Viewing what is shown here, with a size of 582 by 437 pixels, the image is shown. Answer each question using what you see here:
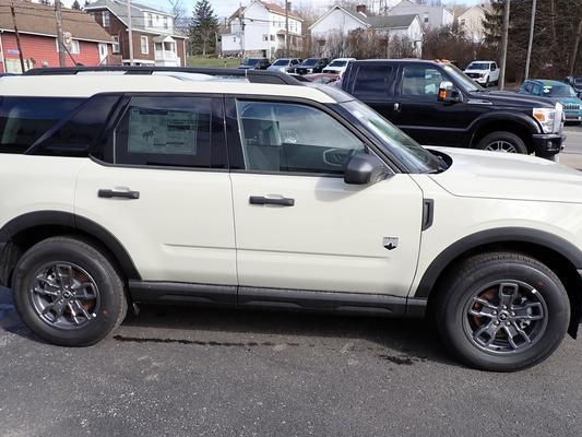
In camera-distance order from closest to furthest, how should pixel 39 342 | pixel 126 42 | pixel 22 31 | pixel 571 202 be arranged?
pixel 571 202 → pixel 39 342 → pixel 22 31 → pixel 126 42

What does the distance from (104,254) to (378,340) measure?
6.61 ft

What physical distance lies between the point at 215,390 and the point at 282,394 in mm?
404

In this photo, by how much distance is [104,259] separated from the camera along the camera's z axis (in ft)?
12.1

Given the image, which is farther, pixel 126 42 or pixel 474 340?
pixel 126 42

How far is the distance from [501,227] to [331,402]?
56.5 inches

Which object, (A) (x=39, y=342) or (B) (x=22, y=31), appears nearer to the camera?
(A) (x=39, y=342)

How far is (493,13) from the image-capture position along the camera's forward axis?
5466 cm

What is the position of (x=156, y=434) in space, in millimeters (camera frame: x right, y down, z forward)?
(-706, 1134, 2874)

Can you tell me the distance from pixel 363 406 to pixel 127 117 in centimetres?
235

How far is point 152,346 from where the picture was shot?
3.83 metres

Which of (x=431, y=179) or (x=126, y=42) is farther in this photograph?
(x=126, y=42)

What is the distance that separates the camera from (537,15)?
42936mm

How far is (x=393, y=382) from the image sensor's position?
336 cm

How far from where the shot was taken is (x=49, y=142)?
3.68 metres

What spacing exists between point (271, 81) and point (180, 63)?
66.7 metres

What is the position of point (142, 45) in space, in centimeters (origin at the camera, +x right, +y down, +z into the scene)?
(-1679, -1959, 6167)

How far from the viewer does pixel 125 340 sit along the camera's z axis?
3.93m

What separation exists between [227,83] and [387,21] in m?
70.9

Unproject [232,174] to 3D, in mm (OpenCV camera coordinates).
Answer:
(-375, -282, 3464)

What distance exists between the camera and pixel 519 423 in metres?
2.95

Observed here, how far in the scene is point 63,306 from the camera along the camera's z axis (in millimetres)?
3792

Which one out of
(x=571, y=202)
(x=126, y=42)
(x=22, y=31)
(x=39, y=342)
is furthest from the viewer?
(x=126, y=42)
